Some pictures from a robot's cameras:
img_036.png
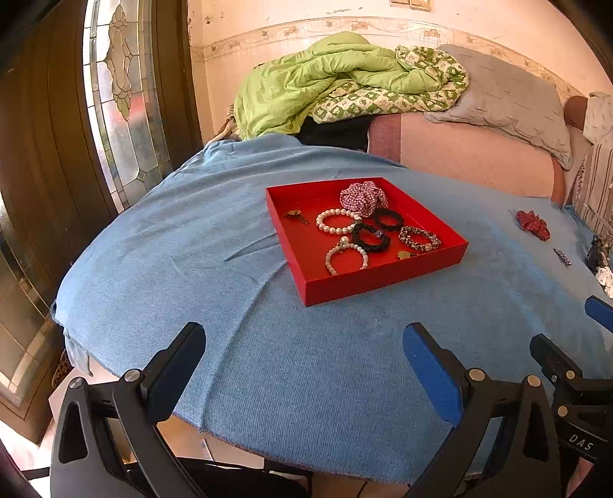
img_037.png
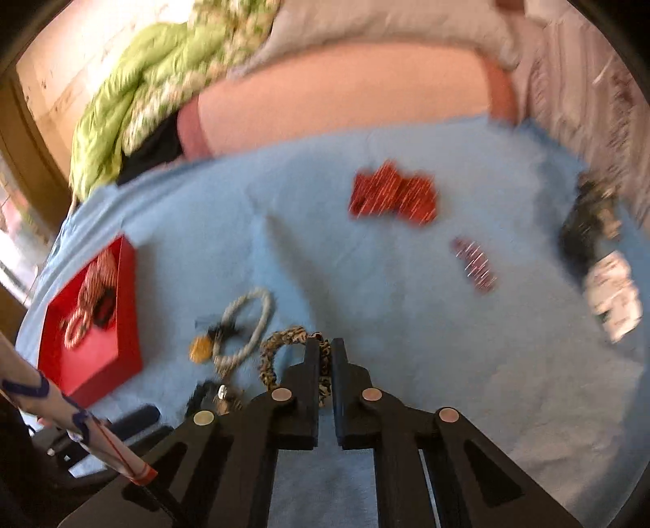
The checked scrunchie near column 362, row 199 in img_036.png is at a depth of 0.353 m.
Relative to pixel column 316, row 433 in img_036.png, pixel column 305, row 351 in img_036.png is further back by 0.053 m.
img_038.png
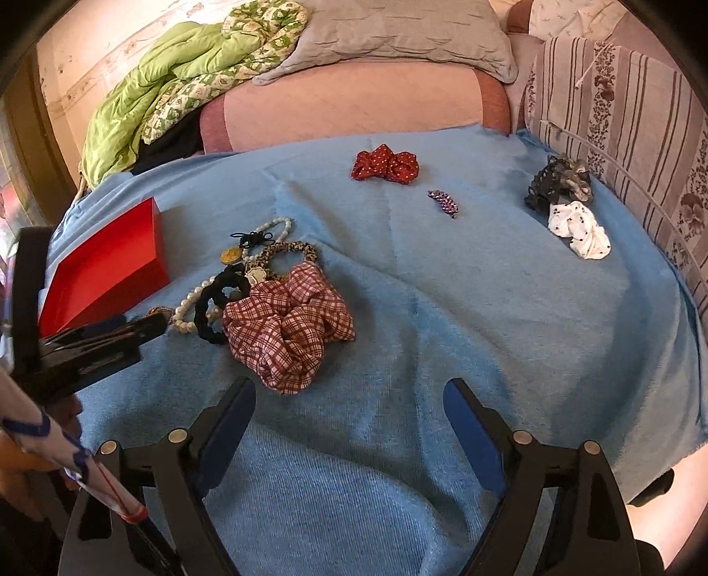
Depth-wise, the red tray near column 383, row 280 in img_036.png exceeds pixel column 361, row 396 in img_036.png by 0.084 m.
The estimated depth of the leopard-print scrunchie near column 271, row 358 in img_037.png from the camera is 0.157 m.
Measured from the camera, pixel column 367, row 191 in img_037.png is 0.237 m away.
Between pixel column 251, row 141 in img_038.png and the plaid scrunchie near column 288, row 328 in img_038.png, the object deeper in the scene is pixel column 251, row 141 in img_038.png.
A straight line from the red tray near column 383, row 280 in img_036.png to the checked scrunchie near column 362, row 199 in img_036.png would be 0.155 m long.
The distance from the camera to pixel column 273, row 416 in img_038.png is 0.150 m.
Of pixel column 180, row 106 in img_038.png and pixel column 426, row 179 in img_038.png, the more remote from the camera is pixel column 180, row 106 in img_038.png.
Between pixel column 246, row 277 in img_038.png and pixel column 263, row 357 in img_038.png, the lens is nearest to pixel column 263, row 357 in img_038.png.
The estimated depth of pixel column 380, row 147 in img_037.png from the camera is 0.351 m.
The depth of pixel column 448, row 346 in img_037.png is 0.160 m.
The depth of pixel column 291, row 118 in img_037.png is 0.423 m.
